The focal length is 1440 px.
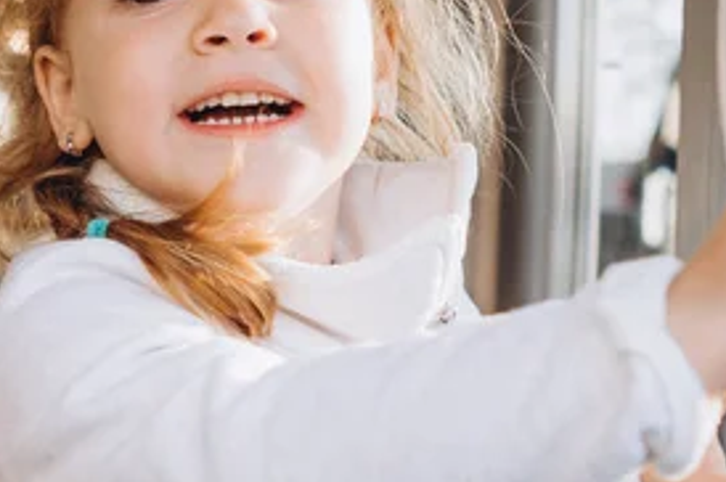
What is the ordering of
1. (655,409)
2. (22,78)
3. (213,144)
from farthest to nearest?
(22,78)
(213,144)
(655,409)

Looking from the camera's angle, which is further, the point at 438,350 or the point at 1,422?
the point at 1,422

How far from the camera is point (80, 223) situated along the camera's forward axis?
36.0 inches

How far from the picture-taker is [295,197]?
868 millimetres

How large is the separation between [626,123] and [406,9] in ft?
0.68

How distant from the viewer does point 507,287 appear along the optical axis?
1237mm

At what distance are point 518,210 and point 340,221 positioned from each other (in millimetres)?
264

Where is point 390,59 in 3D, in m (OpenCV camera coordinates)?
(0.02, -0.14, 1.08)

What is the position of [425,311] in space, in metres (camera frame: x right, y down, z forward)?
(0.04, 0.04, 0.87)

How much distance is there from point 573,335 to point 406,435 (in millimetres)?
73

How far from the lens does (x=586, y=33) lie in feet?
4.03

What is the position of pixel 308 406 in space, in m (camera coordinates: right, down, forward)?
(-0.02, 0.07, 0.57)

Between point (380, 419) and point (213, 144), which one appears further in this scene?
point (213, 144)

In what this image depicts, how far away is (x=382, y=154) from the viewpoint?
3.83ft

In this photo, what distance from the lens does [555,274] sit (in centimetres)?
122

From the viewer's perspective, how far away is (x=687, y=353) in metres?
0.51

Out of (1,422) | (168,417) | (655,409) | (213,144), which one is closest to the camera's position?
(655,409)

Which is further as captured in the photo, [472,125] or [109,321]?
[472,125]

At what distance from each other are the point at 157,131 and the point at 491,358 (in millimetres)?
372

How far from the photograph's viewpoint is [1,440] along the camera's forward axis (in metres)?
0.71

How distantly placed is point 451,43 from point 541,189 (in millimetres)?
159

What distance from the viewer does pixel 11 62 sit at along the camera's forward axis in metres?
1.13

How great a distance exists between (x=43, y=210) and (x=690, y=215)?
0.44 m
